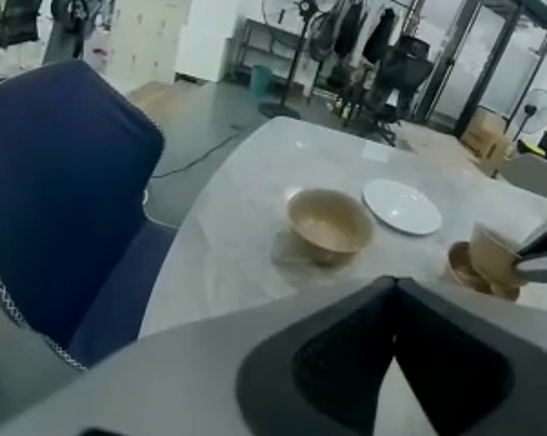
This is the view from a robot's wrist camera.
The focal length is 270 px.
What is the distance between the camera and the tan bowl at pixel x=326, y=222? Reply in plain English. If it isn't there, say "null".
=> The camera is 15.4 inches from the tan bowl at pixel x=326, y=222.
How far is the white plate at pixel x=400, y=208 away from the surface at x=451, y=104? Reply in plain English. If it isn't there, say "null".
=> Close to 163.7 inches.
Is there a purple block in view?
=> No
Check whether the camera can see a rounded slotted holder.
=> No
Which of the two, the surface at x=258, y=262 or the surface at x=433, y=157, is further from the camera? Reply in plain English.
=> The surface at x=433, y=157 lies farther out.
